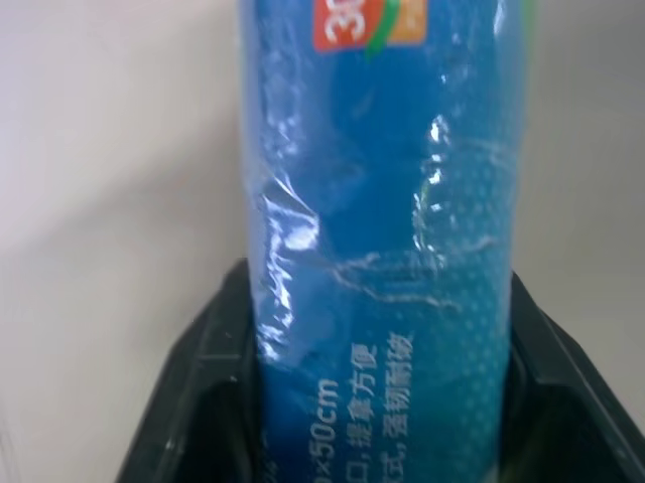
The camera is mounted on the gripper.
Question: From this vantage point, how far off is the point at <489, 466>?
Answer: 63 millimetres

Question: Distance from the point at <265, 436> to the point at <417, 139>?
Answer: 52 millimetres

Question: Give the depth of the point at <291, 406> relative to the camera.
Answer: 61 millimetres

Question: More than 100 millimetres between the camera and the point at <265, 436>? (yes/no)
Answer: No

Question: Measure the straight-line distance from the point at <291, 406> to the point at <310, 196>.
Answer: 32 millimetres

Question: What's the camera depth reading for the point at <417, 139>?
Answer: 57 millimetres

